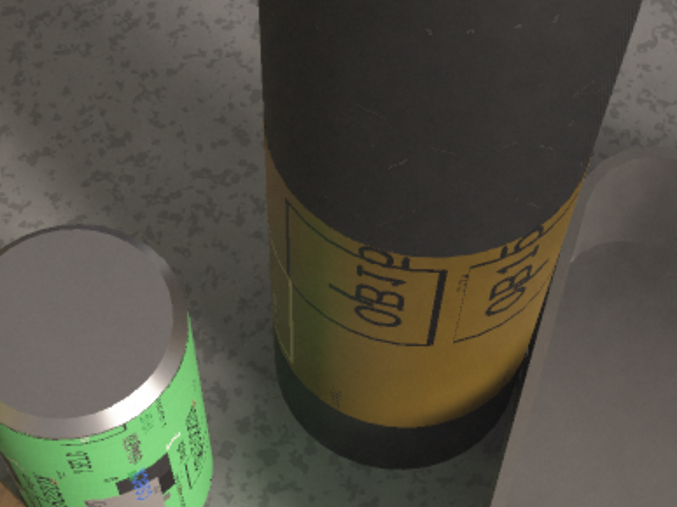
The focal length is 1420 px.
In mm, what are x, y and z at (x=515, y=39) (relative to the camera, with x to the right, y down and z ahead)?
(35, -43, 289)

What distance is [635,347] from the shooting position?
0.52 metres

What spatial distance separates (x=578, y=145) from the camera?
1.119 feet

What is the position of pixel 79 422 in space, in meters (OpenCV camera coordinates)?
(-0.069, 0.045, 0.373)

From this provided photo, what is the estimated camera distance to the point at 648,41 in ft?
1.93

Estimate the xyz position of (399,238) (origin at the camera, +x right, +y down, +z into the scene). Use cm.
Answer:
(1.5, -0.4, 35.3)

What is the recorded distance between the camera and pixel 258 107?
1.864 feet

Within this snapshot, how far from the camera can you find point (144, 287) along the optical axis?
0.39 meters

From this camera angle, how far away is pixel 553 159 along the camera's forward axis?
33.5cm

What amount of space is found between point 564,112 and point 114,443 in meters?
0.15

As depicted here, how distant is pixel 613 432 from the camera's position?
501mm

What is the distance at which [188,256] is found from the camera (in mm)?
535

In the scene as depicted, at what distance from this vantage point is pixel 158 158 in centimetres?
55.6
